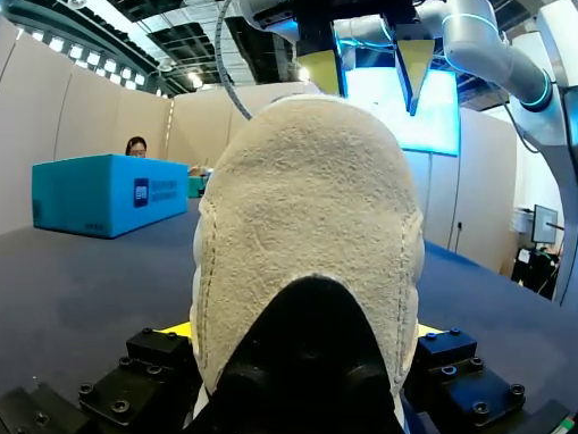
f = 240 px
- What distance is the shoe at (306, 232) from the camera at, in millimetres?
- about 60 mm
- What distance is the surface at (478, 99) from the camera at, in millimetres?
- about 2588 mm
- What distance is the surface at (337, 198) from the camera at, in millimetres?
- about 61 mm
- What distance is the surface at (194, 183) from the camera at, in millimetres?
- about 1768 mm
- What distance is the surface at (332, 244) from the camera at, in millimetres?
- about 59 mm
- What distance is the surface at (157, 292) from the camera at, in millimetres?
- about 189 mm
